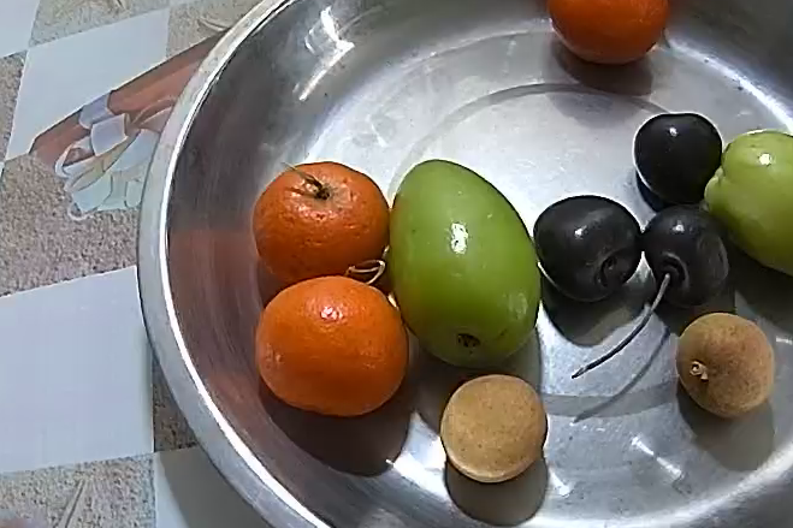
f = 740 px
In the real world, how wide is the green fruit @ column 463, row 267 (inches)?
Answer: 1.4 in
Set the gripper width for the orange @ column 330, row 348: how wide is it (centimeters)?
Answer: 3.6 cm
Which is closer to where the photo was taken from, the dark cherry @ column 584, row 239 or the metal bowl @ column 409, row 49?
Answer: the dark cherry
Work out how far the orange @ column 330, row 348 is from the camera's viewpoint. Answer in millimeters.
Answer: 169 mm
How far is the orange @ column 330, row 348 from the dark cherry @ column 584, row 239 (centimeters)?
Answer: 6.9 cm
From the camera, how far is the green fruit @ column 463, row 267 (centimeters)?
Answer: 16.9 cm
